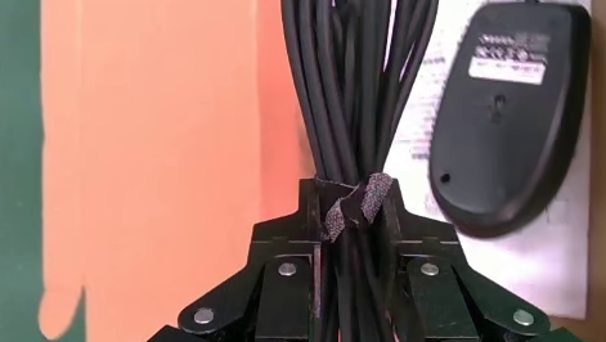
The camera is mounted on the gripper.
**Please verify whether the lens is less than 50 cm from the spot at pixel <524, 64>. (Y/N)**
Y

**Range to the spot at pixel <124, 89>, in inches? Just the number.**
14.9

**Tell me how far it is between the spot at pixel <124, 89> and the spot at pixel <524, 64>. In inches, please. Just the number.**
10.1

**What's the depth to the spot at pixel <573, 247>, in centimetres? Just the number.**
23.4

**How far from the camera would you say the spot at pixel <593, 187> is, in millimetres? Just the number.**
227

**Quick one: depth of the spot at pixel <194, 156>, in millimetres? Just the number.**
332

